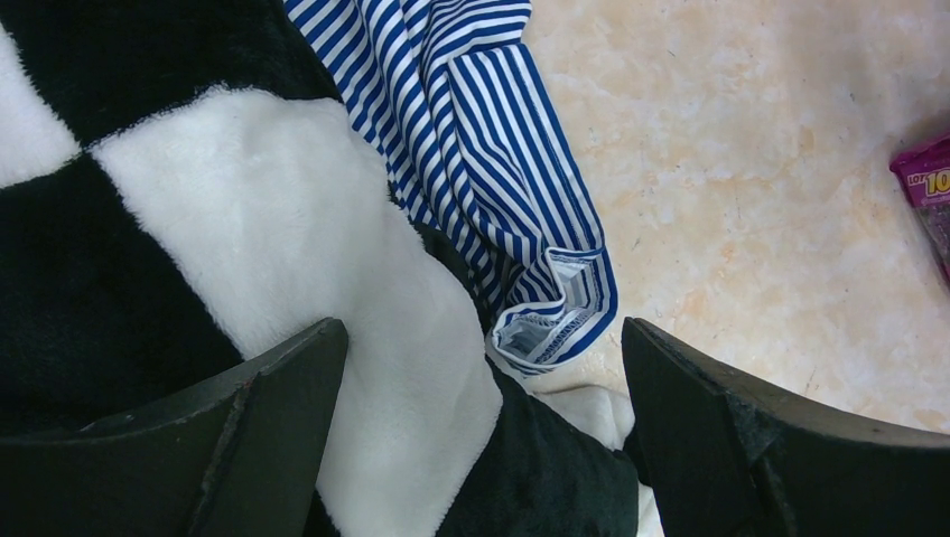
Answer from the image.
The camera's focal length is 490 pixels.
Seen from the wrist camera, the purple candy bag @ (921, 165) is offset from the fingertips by 13.0 inches right.
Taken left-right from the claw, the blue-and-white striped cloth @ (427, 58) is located 1.4 inches left.
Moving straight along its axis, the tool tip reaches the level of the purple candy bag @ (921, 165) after 8.3 inches.
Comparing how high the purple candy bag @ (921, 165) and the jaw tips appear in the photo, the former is higher.
